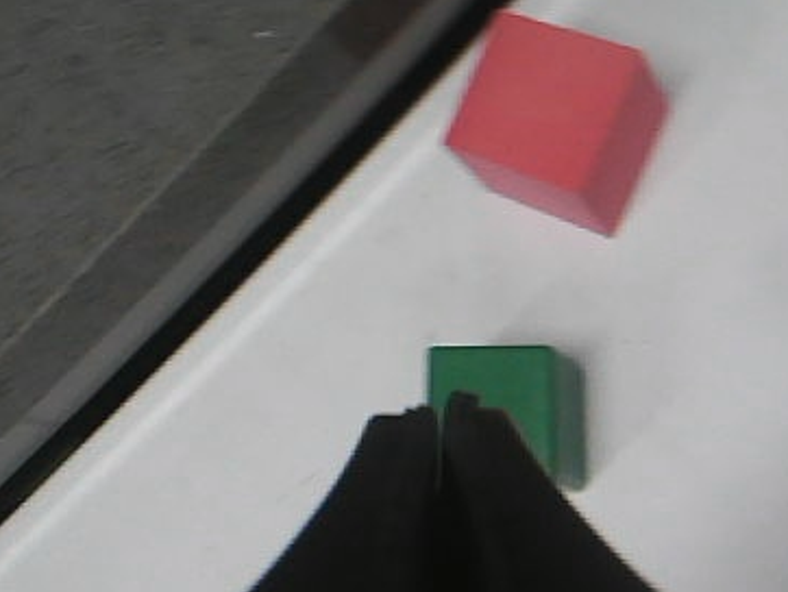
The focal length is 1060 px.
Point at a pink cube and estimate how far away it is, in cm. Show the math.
Position in the image: (560, 112)
Edge pixels: (470, 82), (646, 153)
Apparent size = sqrt((646 - 470)^2 + (153 - 82)^2) = 190 px
Real size ≈ 7.6 cm
Distance from the camera = focal length * real size / apparent size = 1060 * 7.6 / 190 = 42.4 cm
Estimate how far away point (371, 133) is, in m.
0.494
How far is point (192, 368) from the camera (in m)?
0.497
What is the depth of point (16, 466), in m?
0.506
